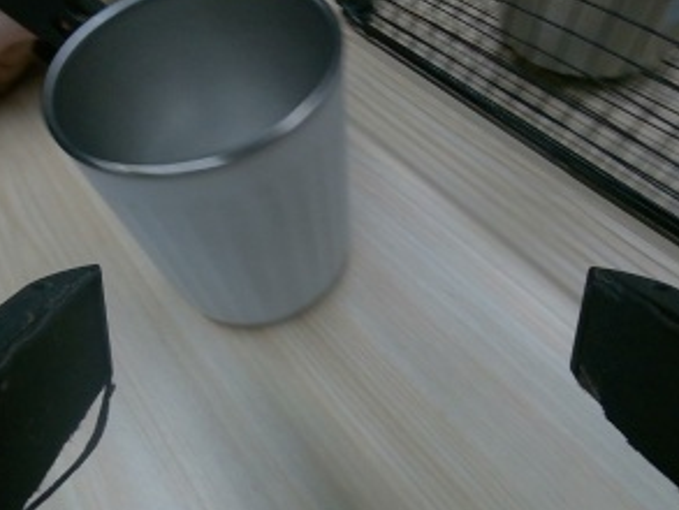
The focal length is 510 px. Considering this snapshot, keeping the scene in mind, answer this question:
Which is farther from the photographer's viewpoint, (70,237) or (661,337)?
(70,237)

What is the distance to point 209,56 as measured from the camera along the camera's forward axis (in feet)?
0.59

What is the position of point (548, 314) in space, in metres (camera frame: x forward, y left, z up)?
(0.202, -0.080, -0.023)

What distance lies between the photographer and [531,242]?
21.9 centimetres

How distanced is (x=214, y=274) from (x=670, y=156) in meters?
0.21

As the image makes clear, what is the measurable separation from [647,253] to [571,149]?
2.23 inches

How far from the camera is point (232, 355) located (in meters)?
0.20

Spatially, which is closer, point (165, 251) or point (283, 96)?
point (165, 251)

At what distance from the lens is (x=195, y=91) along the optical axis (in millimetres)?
187

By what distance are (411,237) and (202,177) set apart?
0.12 metres

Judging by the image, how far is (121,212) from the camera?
14.8 cm

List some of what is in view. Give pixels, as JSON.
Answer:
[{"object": "mug", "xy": [205, 147]}, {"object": "tumbler", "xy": [606, 12]}]

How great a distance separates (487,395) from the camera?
188 mm

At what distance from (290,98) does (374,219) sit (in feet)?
0.23

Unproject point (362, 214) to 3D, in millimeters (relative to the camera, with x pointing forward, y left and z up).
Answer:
(232, -10, 19)

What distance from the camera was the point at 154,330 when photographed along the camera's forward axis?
20.9cm

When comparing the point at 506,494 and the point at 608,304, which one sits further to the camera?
the point at 506,494

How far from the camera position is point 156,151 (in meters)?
0.18
